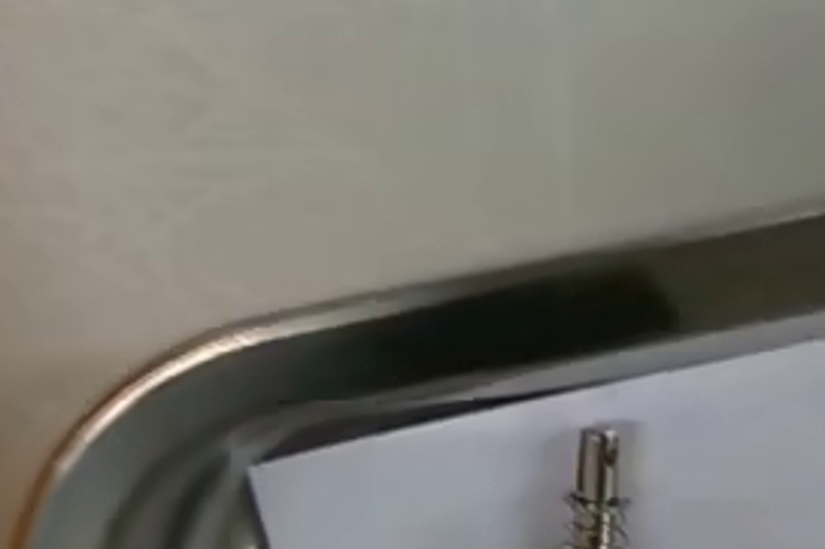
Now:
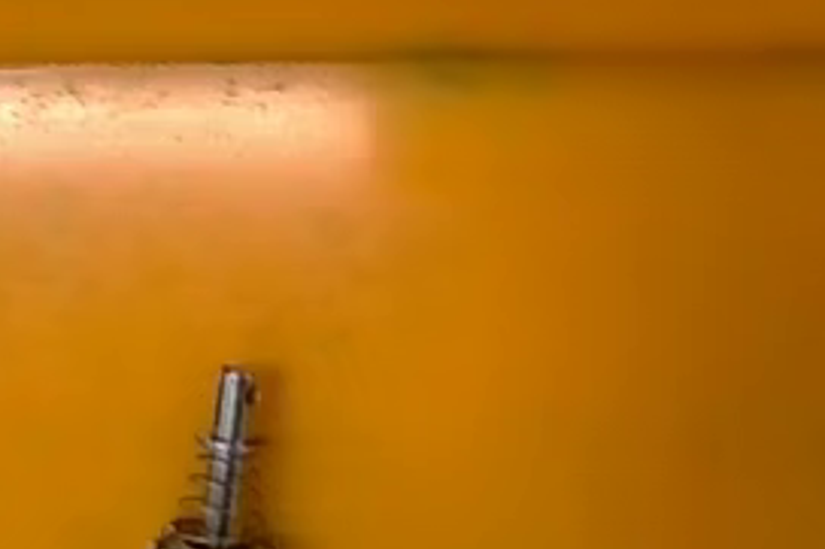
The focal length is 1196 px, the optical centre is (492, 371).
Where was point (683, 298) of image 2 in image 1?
out of view
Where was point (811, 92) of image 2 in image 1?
out of view
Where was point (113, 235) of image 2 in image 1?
out of view
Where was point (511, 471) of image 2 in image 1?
out of view
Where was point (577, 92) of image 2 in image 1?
out of view
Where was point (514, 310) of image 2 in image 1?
out of view
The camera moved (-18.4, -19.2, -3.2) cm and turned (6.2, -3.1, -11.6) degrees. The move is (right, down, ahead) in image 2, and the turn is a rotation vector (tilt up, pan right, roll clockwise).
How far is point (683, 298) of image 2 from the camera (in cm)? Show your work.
In image 1: out of view, so can't triangulate
Depth by eye ≈ 15.9 cm
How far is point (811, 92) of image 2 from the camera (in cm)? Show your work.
In image 1: out of view, so can't triangulate
Depth by eye ≈ 15.5 cm
